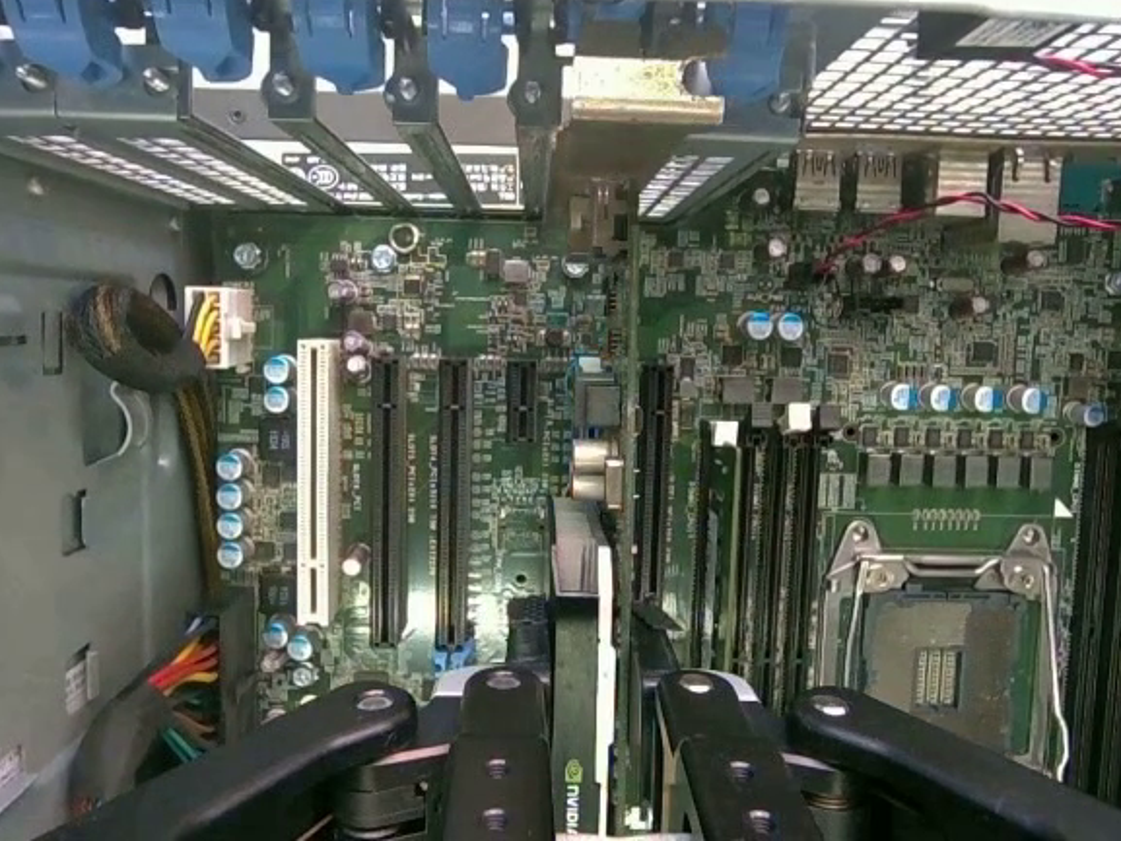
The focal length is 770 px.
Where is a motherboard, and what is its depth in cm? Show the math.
Pixel: (826, 441)
Edge pixels: (224, 536), (1089, 460)
Size in pixels = sqrt((1089 - 224)^2 + (536 - 460)^2) = 868 px
Actual size: about 27.2 cm
Distance from the camera = focal length * actual size / size in pixels = 770 * 27.2 / 868 = 24.1 cm
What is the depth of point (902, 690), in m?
0.245
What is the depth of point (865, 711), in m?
0.095
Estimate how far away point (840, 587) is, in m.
0.241
